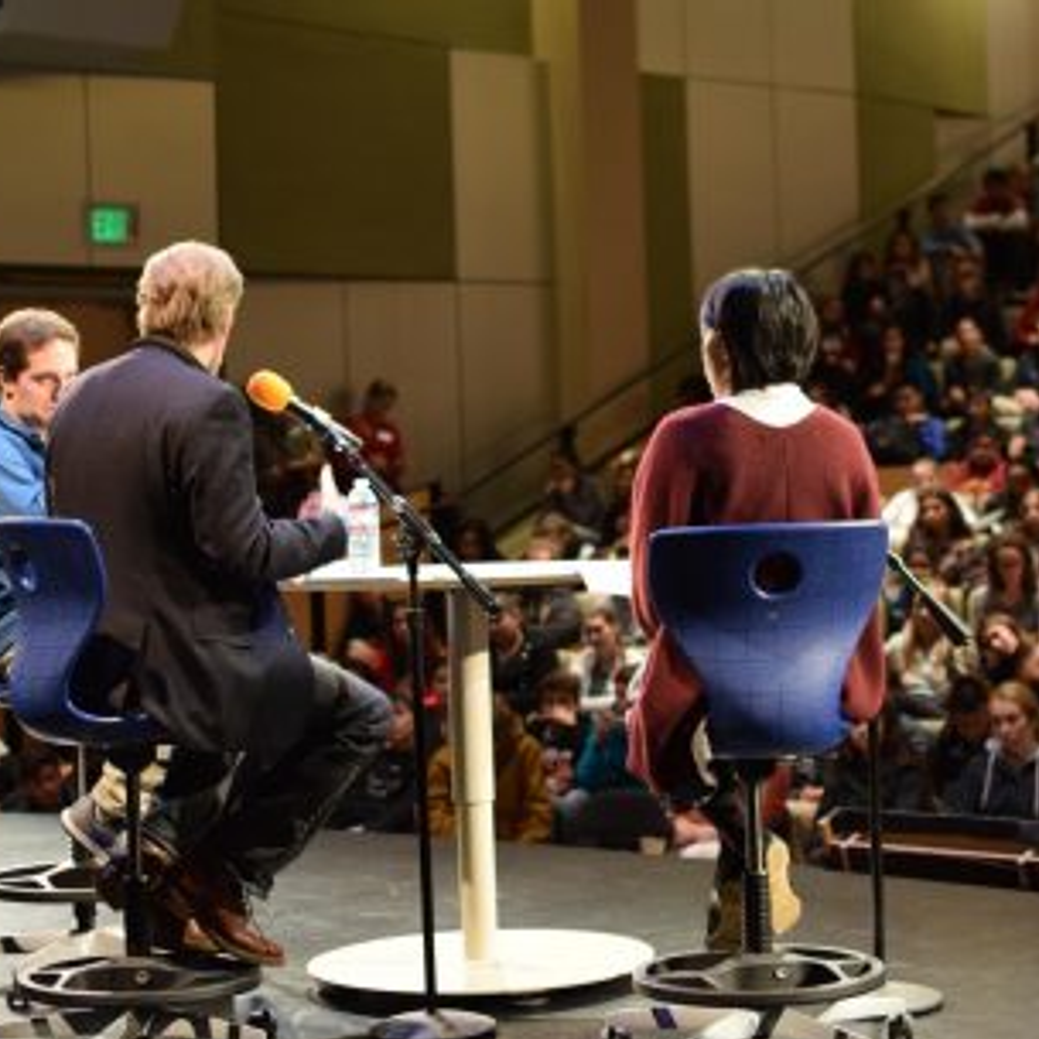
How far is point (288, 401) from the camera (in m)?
3.59
